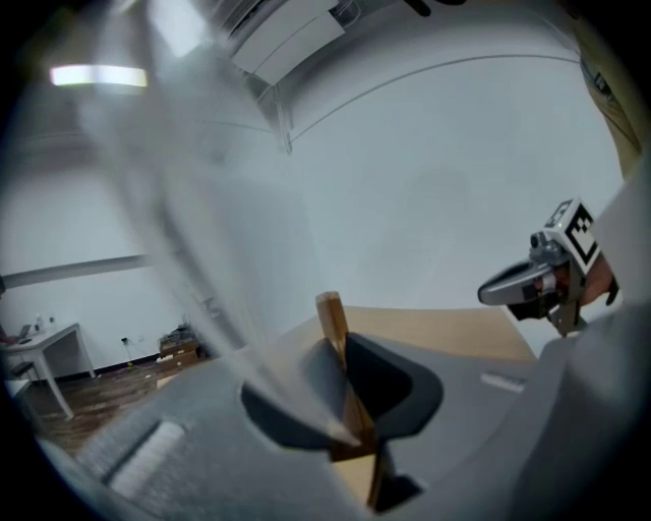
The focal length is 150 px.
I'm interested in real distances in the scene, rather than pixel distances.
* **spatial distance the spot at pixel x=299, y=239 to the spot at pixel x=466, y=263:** 104.1 cm.
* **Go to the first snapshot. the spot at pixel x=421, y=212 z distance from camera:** 65.4 cm.
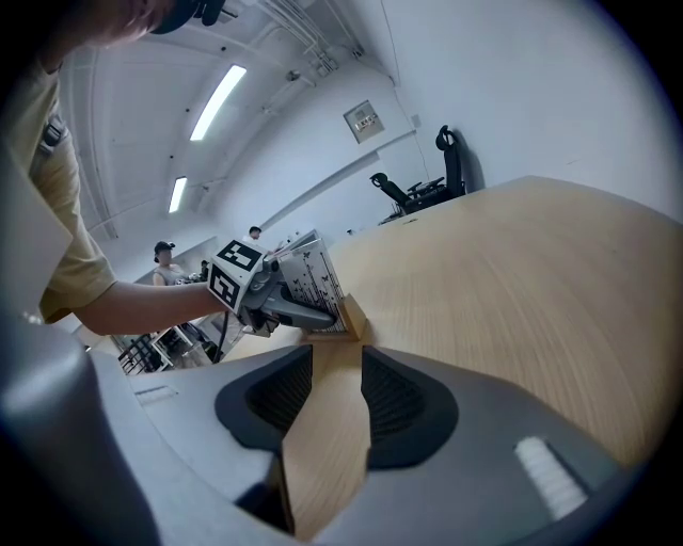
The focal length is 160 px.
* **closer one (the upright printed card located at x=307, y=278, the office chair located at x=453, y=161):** The upright printed card.
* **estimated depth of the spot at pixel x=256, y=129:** 223.2 cm.
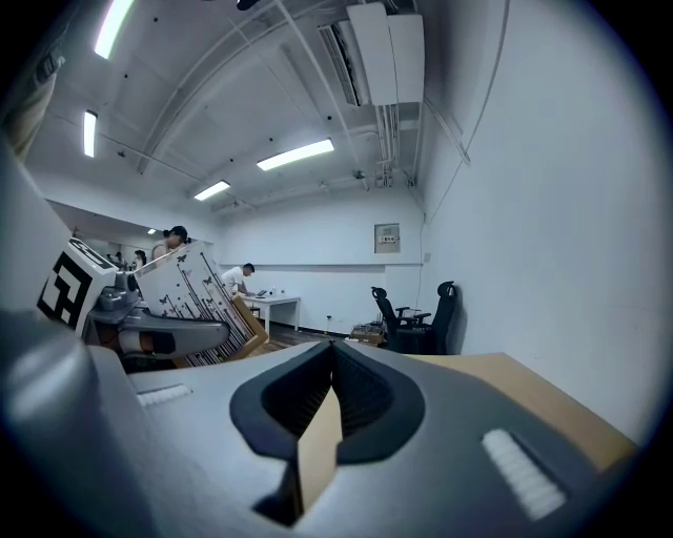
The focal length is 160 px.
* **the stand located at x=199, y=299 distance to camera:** 13.9 cm.
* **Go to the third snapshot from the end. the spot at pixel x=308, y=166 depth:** 102.1 cm.
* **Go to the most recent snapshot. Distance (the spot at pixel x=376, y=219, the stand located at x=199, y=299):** 289.4 cm.
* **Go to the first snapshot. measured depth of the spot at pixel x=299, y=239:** 114.7 cm.
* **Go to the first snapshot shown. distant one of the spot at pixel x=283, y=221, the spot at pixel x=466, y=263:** The spot at pixel x=283, y=221.
